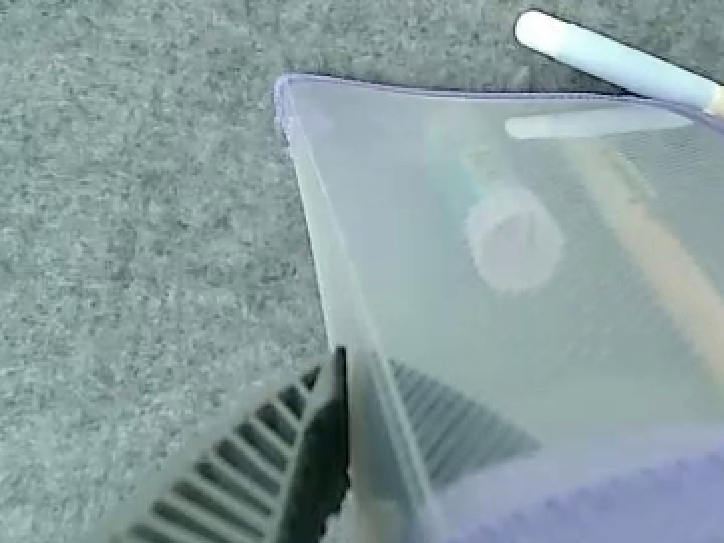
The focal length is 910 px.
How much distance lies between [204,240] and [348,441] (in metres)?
0.14

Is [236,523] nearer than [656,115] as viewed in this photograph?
Yes

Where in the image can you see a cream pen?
(678, 278)

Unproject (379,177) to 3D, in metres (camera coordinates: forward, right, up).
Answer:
(0.209, 0.004, 0.022)

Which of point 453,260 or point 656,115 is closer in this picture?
point 453,260

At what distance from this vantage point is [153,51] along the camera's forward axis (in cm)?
27.4

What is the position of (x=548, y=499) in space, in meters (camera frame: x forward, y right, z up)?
(0.093, 0.019, -0.023)

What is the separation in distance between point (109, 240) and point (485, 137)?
0.371 feet

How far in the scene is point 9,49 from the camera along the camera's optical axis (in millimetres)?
273

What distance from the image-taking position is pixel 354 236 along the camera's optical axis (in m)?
0.18

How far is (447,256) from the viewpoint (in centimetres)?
17.9

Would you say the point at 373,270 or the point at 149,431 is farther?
the point at 149,431

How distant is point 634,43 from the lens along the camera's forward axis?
0.912 feet

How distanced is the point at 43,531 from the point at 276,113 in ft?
0.44

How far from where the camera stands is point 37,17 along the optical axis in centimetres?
27.5

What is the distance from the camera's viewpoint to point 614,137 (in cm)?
24.7

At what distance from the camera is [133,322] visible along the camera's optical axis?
0.27 meters

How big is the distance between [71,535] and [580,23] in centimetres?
21.1
